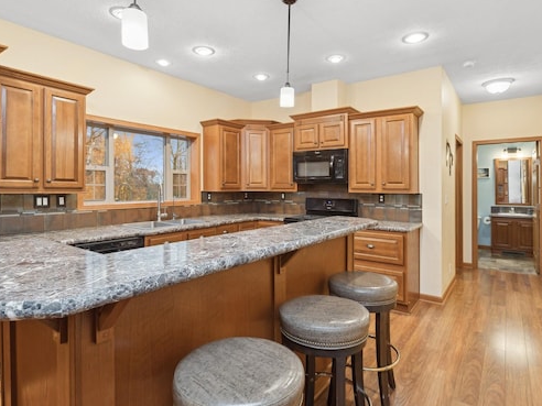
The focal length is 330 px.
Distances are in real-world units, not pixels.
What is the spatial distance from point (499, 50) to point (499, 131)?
2250 mm

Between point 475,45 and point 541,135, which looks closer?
point 475,45

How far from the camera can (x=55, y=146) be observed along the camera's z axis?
284 cm

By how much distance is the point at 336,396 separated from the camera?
1485mm

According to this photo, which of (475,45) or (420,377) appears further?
(475,45)

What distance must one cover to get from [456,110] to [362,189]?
212 cm

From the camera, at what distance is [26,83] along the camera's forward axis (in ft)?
8.69

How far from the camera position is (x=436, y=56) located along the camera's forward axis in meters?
3.43

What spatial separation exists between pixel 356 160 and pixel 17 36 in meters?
3.53

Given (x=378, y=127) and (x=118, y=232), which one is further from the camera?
(x=378, y=127)

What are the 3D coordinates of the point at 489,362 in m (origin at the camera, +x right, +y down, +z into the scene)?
(1.66, 1.21, 2.54)

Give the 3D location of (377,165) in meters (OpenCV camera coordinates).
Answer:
(1.25, -0.44, 3.86)

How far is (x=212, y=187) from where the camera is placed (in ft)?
15.1

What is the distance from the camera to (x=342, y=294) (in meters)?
1.97

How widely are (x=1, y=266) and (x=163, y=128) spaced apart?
3.27 metres

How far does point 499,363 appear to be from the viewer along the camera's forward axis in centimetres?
252

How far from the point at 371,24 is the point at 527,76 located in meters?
2.57

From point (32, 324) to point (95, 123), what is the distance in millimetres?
2855

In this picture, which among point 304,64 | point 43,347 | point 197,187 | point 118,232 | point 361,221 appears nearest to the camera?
point 43,347

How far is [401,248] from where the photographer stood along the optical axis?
137 inches

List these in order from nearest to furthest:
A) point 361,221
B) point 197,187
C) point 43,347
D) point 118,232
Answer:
point 43,347 → point 361,221 → point 118,232 → point 197,187

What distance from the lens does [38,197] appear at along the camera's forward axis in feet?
9.82

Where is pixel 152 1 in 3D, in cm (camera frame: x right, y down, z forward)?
(-89, -152, 249)
